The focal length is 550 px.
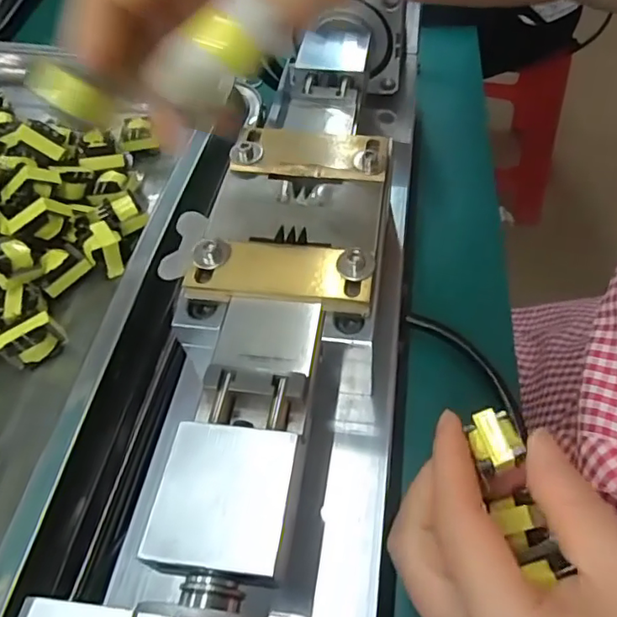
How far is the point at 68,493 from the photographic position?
278 mm

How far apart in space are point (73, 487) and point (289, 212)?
160 mm

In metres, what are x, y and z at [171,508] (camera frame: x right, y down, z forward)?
(-0.039, 0.057, 0.180)

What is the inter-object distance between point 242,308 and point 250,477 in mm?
68

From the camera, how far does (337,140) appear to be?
0.871 ft

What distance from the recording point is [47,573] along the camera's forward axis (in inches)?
10.08

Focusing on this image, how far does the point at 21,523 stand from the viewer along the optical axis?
0.229m

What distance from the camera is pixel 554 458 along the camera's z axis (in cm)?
19.8

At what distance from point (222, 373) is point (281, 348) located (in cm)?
2.3

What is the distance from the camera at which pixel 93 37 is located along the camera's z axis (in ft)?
0.586

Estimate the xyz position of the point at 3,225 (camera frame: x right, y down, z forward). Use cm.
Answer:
(-15.8, -4.6, 30.2)

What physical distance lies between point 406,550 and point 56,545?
152 mm

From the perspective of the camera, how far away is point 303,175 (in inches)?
10.29

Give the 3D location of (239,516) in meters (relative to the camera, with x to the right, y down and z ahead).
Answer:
(-0.019, 0.060, 0.179)

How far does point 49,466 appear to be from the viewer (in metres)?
0.242

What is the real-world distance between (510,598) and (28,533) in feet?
0.556

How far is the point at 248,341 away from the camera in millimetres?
218

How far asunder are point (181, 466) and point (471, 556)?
0.313 ft
